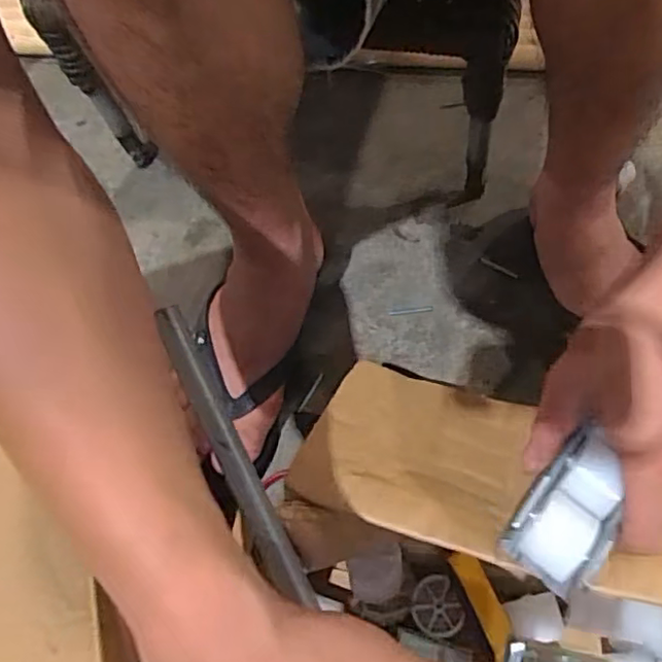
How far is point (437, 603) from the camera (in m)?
0.382
